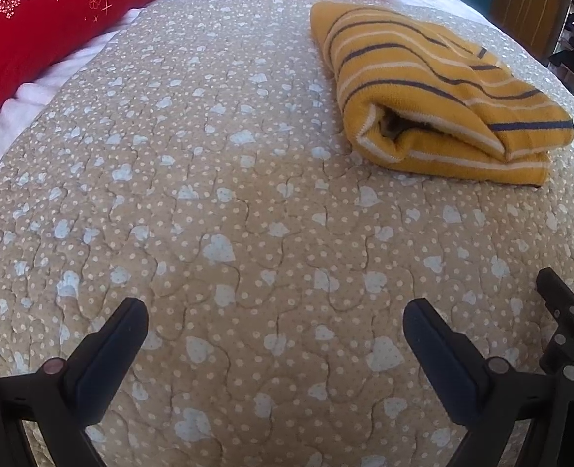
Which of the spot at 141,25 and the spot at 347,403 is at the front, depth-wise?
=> Closer: the spot at 347,403
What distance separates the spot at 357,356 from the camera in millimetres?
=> Depth: 133 mm.
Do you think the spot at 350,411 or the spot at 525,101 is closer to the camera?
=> I'd say the spot at 350,411.
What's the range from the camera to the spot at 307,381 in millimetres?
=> Around 127 mm.
